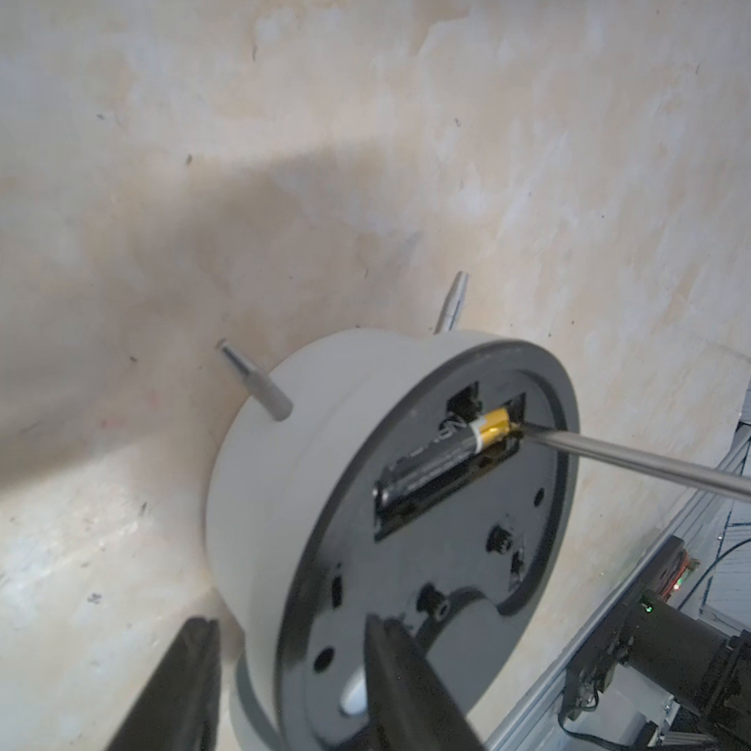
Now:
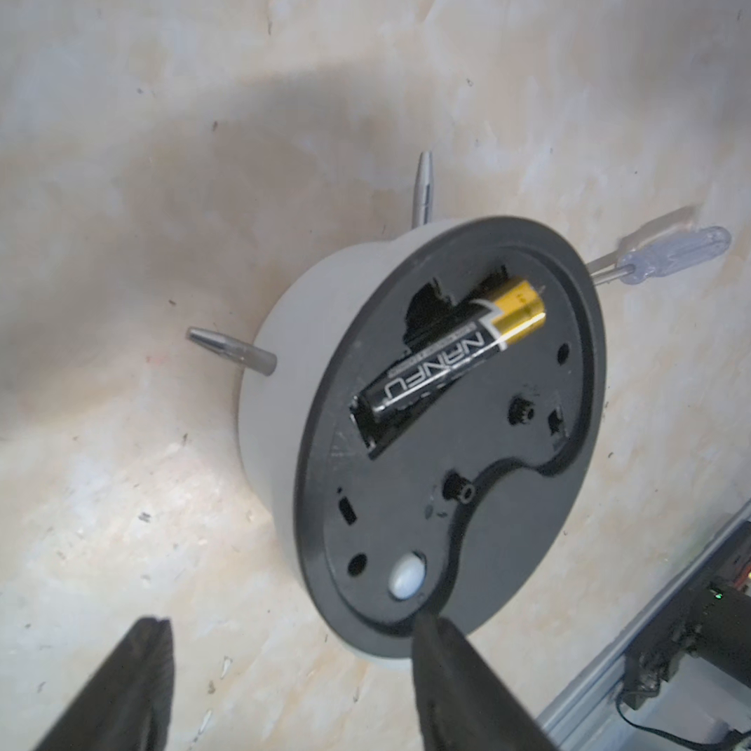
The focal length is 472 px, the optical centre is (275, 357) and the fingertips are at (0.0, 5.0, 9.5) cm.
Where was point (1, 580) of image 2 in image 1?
out of view
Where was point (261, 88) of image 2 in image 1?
[242, 120]
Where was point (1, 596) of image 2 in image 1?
out of view
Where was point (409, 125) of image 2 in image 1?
[396, 166]
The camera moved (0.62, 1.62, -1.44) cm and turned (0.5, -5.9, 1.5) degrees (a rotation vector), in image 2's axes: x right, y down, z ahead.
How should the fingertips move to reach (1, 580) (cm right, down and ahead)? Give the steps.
In image 1: out of view, so can't triangulate
Estimated depth ≈ 12.5 cm
Right of the camera ≈ -7.3 cm
Down from the camera ≈ 5.6 cm
Offset = (right, down, depth) − fingertips = (-7.3, 5.6, 12.5) − (0.0, 5.0, 9.5) = (-7.3, 0.6, 3.0) cm
Between the fingers? no
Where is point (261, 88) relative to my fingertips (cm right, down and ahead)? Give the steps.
In image 1: (242, 120)
Lens distortion: small, but non-square pixels can throw off triangulation
Estimated depth ≈ 12.6 cm
Right of the camera ≈ -0.4 cm
Down from the camera ≈ -6.7 cm
Offset = (right, down, depth) − fingertips = (-0.4, -6.7, 12.6) − (0.0, 5.0, 9.5) = (-0.4, -11.7, 3.1) cm
Between the fingers? no
